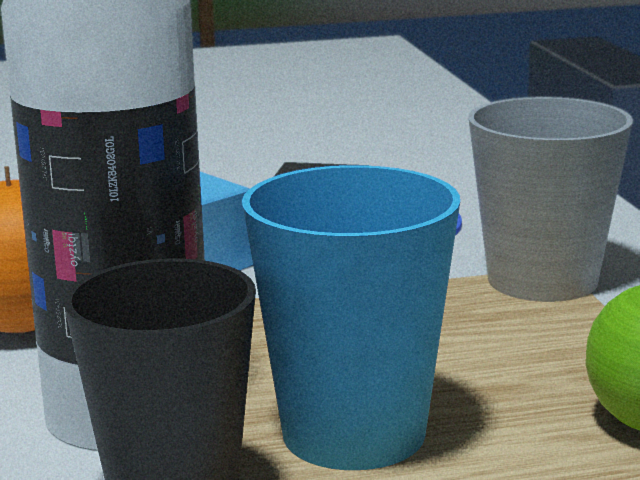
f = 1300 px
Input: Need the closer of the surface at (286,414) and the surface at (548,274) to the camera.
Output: The surface at (286,414)
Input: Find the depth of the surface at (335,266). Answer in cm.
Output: Approximately 49.6 cm
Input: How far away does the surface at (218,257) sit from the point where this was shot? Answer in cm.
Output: Approximately 73.7 cm
